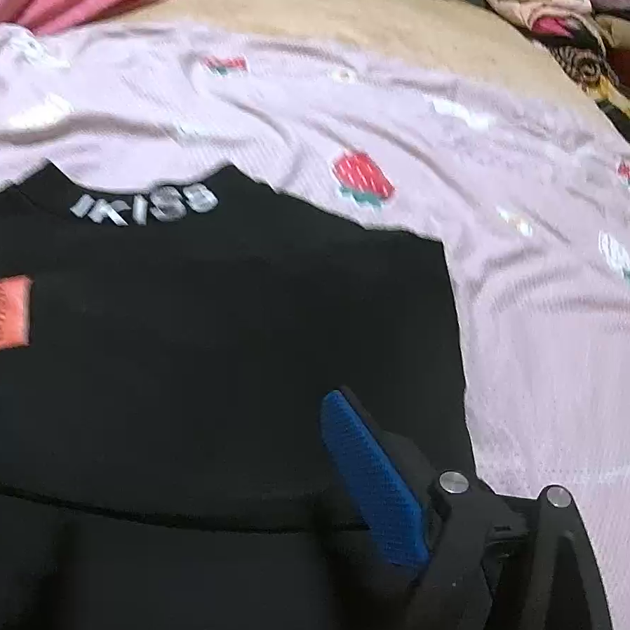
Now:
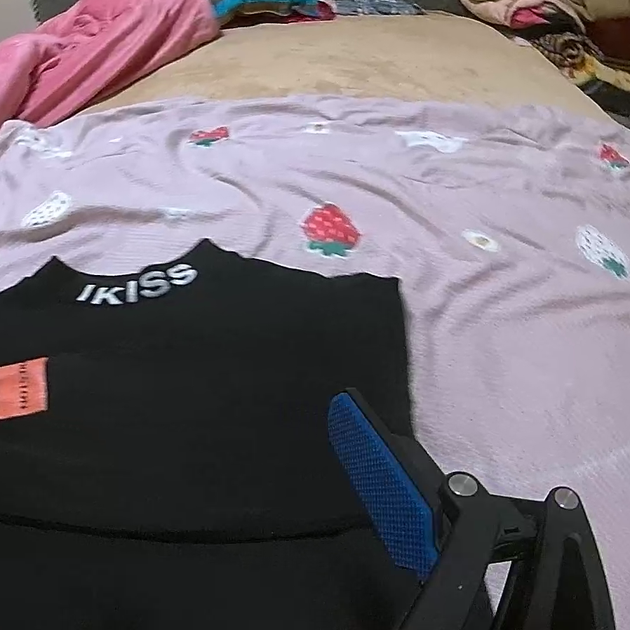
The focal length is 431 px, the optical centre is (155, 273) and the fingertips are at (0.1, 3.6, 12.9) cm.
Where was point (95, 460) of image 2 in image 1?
[89, 416]
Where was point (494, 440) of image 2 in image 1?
[531, 433]
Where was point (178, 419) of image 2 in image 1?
[195, 373]
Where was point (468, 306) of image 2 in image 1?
[505, 286]
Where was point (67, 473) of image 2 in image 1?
[51, 431]
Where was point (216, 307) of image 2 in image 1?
[237, 244]
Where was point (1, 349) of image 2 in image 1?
out of view
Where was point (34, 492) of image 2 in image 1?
[6, 452]
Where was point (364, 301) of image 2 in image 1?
[407, 259]
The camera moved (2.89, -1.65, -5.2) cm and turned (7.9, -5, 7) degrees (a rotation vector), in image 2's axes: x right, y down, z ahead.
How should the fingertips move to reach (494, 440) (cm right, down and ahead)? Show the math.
Same point in image 1: (531, 433)
Lens distortion: too large to triangulate
Estimated depth ≈ 17.1 cm
Right of the camera ≈ 19.0 cm
Down from the camera ≈ 9.3 cm
Offset = (right, down, depth) - fingertips = (19.0, 9.3, 17.1) - (0.1, 3.6, 12.9) = (18.9, 5.7, 4.2) cm
Would closing now pinch that exact spot? no
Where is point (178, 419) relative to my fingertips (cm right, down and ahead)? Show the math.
Same point in image 1: (195, 373)
Lens distortion: small
Corrected for the turn = (195, 373) rotated by (-7.9, 5, -7) degrees = (252, 431)
Shift in x = 252 - 178 = 74 px
Pixels from centre = 252 - 155 = 97 px
Depth = (focal length * move right - pixels from centre * move ahead) / shift = (431 * 2.89 - 97 * (-5.2)) / 74 = (1245.59 - (-504.4)) / 74 = 1749.99 / 74 = 23.6 cm
Right of the camera ≈ 1.3 cm
Down from the camera ≈ 8.4 cm
Offset = (right, down, depth) - fingertips = (1.3, 8.4, 23.6) - (0.1, 3.6, 12.9) = (1.2, 4.8, 10.7) cm
Would closing now pinch that exact spot? no
